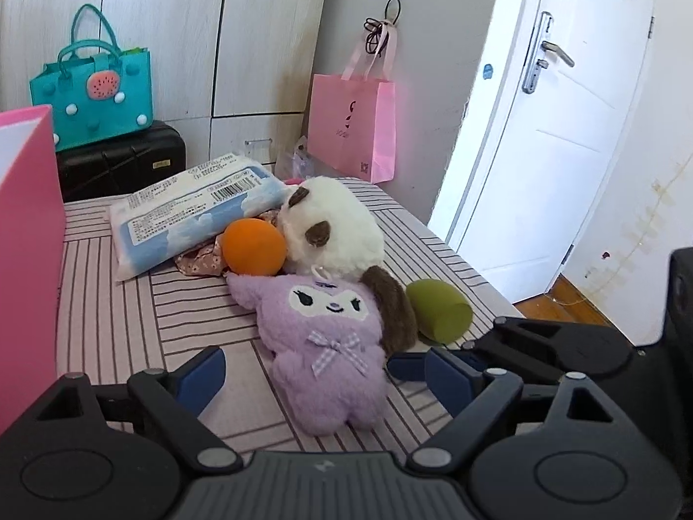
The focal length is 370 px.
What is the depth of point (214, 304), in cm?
24.0
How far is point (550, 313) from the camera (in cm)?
137.5
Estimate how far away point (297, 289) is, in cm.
21.3
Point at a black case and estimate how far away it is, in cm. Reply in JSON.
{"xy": [127, 163], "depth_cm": 76.0}
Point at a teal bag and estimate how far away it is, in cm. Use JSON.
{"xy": [100, 97], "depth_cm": 65.2}
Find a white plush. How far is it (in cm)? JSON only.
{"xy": [354, 248], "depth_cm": 23.5}
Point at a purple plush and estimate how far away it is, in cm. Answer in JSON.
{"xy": [321, 327], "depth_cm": 19.4}
